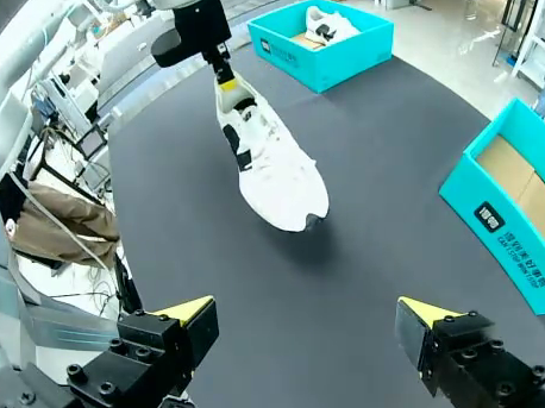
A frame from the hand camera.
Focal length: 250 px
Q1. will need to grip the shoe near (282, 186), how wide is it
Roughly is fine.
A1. 10 centimeters

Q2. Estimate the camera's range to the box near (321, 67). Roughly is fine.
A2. 55 centimeters

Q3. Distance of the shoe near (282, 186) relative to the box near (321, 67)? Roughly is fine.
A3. 39 centimeters

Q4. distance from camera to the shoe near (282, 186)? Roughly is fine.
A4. 34 centimeters

